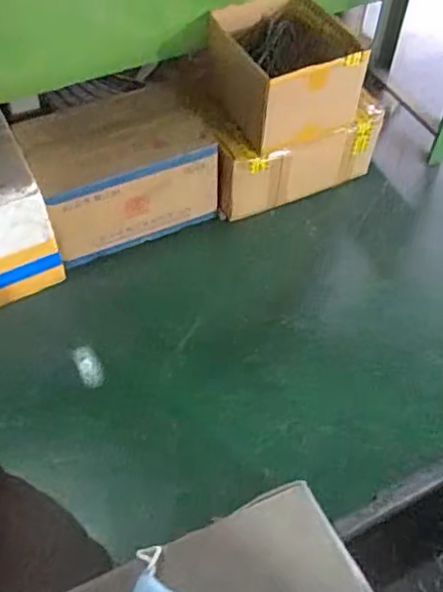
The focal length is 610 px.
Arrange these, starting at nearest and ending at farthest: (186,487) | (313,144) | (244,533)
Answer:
(244,533)
(186,487)
(313,144)

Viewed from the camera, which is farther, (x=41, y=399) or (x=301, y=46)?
(x=301, y=46)

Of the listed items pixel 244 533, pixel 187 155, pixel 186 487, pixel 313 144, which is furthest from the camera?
pixel 313 144

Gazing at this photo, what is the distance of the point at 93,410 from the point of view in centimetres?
132.0

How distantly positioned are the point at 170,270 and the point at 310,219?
16.61 inches

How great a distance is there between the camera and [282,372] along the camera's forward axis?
1386 millimetres

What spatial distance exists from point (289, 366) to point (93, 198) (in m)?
0.586

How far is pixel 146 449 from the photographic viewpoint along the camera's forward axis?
4.241ft

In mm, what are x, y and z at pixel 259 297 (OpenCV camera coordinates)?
(101, 4, 1631)

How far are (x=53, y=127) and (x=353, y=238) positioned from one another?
0.830 m

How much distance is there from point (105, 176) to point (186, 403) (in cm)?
52.6

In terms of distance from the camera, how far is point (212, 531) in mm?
509

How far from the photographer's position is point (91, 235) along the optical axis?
1.421 metres

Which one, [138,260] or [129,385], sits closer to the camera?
[129,385]

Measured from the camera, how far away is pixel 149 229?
1525mm

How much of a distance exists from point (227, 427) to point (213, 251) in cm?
55.9

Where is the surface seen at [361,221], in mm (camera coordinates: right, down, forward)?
(385, -205, 1669)

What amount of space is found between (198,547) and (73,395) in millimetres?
885

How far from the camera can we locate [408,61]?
1943 mm

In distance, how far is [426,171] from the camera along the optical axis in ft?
5.924

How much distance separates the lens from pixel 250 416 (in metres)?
1.310

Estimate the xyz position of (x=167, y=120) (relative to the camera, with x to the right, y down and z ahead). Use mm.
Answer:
(-132, -427, 1464)

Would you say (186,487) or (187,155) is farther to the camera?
(187,155)
